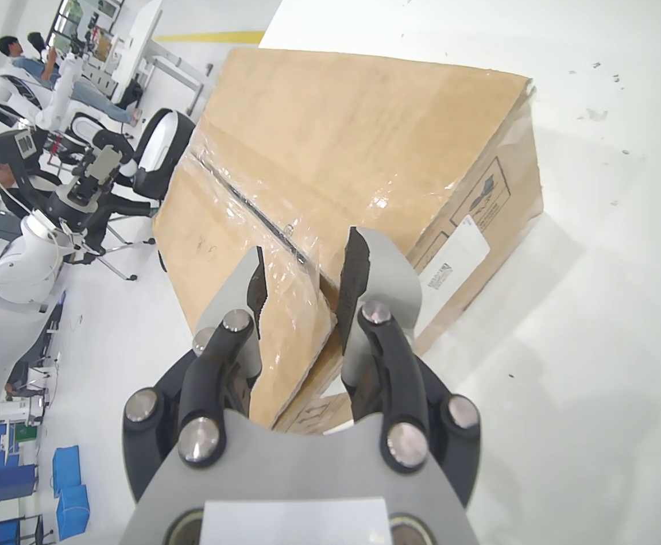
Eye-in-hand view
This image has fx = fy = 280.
From the viewpoint of this photo, pixel (97, 316) is 284 centimeters away.
The depth at pixel (217, 164) is 24 centimeters.
In this photo, of pixel (52, 333) and pixel (512, 201), the more distant one is pixel (52, 333).
The distance separating pixel (153, 162) and pixel (512, 201) is roughly 225 centimeters.
Pixel (310, 255) is at a depth of 15 centimeters.
Given pixel (120, 405) and pixel (153, 162), the farther one from the lens is pixel (120, 405).
Taking depth into account, pixel (97, 316) and pixel (120, 405) are 125 centimeters apart.
